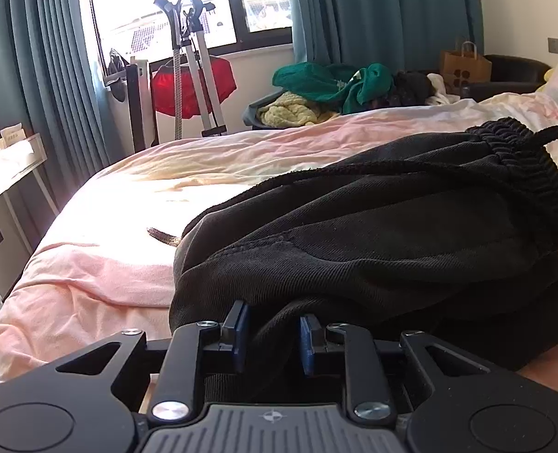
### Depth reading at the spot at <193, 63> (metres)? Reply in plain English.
From the lens, the spot at <193, 63> is about 1.27 meters away.

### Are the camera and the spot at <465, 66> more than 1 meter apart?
yes

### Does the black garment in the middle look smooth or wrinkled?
The black garment looks wrinkled, with soft folds running across it.

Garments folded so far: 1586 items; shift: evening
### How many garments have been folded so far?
So far, 1586 items have been folded.

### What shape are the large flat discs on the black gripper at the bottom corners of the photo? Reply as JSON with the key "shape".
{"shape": "round"}

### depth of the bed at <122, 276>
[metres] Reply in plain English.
The camera sees the bed at <122, 276> at a depth of 0.37 meters.

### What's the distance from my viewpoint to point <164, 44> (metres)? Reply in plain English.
The depth at point <164, 44> is 1.81 meters.

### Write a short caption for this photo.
A black gripper reaches toward a crumpled black garment on a pale pink surface, with a window and curtains behind.

